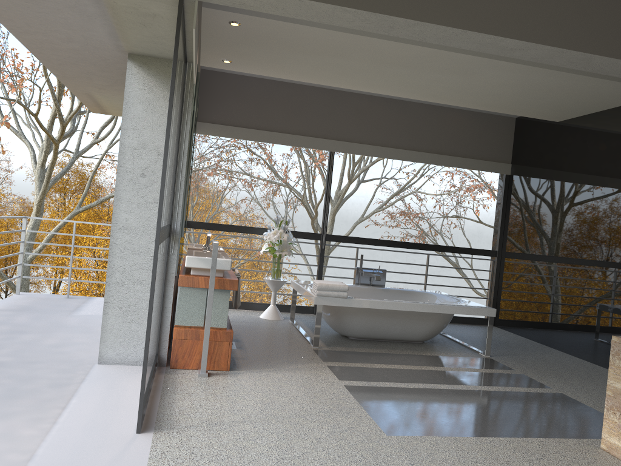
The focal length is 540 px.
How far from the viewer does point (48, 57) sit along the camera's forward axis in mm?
4317

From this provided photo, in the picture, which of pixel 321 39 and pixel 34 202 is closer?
pixel 321 39

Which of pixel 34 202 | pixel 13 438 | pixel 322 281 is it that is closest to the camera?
pixel 13 438

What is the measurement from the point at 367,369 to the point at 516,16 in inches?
117

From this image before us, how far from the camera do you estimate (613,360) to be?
325cm

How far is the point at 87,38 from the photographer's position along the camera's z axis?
372 cm

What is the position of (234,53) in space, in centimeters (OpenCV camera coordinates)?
(-74, -171, 527)

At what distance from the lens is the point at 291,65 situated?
5503 millimetres

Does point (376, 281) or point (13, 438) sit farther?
point (376, 281)

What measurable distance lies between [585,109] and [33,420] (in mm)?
6051

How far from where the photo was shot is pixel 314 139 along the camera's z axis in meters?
7.07

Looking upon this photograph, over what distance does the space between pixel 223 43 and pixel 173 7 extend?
2.07 meters

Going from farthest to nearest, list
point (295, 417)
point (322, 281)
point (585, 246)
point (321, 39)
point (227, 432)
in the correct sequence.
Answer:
1. point (585, 246)
2. point (322, 281)
3. point (321, 39)
4. point (295, 417)
5. point (227, 432)

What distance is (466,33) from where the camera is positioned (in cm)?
294

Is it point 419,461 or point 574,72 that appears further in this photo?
point 574,72

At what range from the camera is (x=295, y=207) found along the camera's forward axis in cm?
2193

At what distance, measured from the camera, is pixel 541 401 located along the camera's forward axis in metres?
4.16

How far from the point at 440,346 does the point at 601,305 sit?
1.76 m

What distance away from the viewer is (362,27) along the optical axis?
3.01 meters

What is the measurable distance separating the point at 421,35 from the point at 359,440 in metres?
2.32

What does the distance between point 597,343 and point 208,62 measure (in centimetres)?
512

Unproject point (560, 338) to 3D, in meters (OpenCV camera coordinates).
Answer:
(2.94, 1.30, 6.34)

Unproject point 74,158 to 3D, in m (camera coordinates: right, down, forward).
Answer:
(-7.63, -2.23, 17.43)
